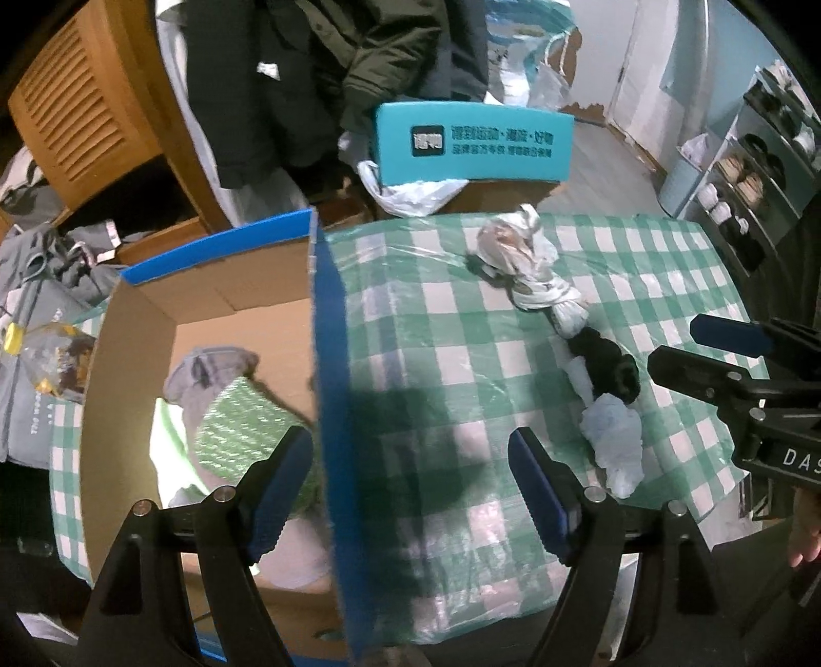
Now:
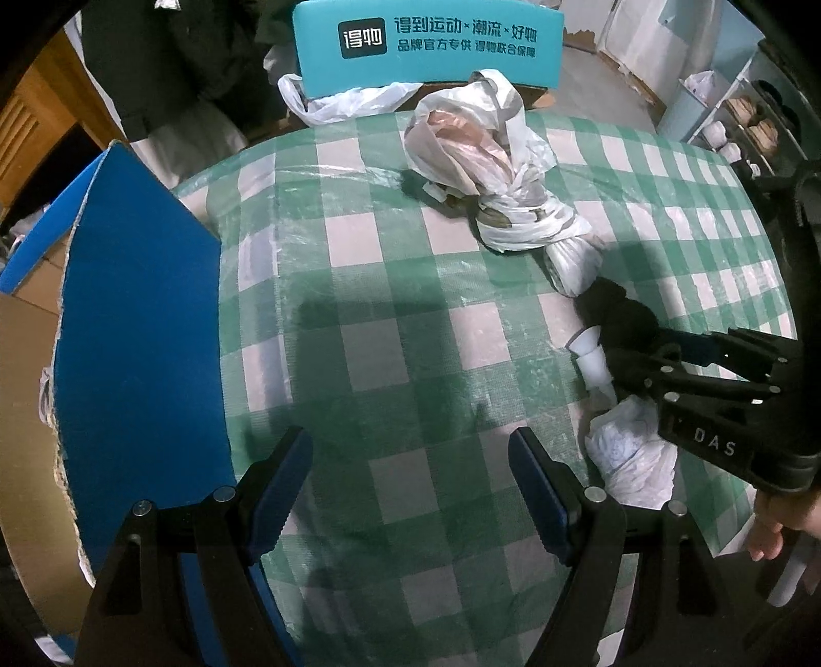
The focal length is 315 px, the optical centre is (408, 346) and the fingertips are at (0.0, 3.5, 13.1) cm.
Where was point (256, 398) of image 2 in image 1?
[380, 384]
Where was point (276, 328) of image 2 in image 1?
[396, 345]
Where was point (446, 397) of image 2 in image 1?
[495, 392]
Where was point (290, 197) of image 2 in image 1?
[398, 266]
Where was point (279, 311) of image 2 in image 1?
[398, 335]
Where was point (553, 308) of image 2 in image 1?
[557, 344]
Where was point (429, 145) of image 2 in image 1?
[491, 245]
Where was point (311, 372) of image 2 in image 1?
[419, 371]
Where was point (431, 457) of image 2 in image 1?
[486, 426]
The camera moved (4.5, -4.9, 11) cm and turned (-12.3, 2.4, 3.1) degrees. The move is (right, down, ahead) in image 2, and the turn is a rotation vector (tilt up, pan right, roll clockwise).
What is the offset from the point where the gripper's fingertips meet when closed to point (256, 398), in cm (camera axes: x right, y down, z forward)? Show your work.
Match in image 1: (380, 384)
Lens distortion: too large to triangulate
Depth ≈ 15.1 cm
Right of the camera ≈ -8.1 cm
Down from the camera ≈ 2.8 cm
Offset = (right, down, depth) - fingertips = (-8.1, 2.8, 15.1) - (0.0, 3.5, 13.1) = (-8.1, -0.7, 2.0) cm
Between the fingers? no
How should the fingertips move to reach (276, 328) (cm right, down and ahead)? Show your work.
Match in image 1: (396, 345)
Lens distortion: too large to triangulate
Depth ≈ 15.5 cm
Right of the camera ≈ -7.0 cm
Down from the camera ≈ -0.9 cm
Offset = (right, down, depth) - fingertips = (-7.0, -0.9, 15.5) - (0.0, 3.5, 13.1) = (-7.0, -4.4, 2.4) cm
Between the fingers? no
